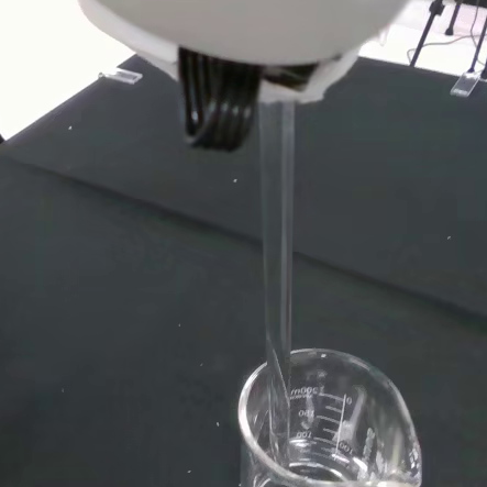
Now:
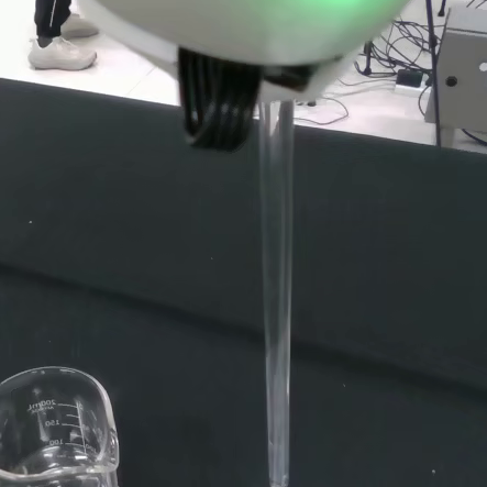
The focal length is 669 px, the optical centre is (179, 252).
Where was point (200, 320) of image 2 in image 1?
[442, 309]
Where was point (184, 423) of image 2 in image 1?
[434, 430]
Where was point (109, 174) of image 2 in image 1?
[317, 134]
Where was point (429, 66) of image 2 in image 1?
out of view
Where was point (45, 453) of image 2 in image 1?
[290, 445]
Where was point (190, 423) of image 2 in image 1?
[443, 431]
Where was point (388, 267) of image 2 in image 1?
out of view
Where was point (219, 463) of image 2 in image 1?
[483, 484]
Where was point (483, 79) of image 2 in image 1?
out of view
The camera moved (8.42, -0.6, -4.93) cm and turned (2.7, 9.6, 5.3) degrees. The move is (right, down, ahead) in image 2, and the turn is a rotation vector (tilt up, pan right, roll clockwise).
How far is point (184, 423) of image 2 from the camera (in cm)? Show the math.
In image 1: (434, 430)
Lens distortion: small
Corrected for the turn = (434, 430) rotated by (-2.7, -9.6, -5.3) degrees = (331, 436)
Shift in x = 331 - 184 = 147 px
Pixels from centre = 331 - 179 = 152 px
Depth = (focal length * move right - pixels from centre * move ahead) / shift = (669 * 8.42 - 152 * (-4.93)) / 147 = (5632.98 - (-749.36)) / 147 = 6382.34 / 147 = 43.4 cm
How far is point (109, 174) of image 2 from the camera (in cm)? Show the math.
In image 1: (317, 134)
Lens distortion: small
Corrected for the turn = (317, 134) rotated by (-2.7, -9.6, -5.3) degrees = (193, 161)
Shift in x = 193 - 109 = 84 px
Pixels from centre = 193 - 179 = 14 px
Depth = (focal length * move right - pixels from centre * move ahead) / shift = (669 * 8.42 - 14 * (-4.93)) / 84 = (5632.98 - (-69.02)) / 84 = 5702 / 84 = 67.9 cm
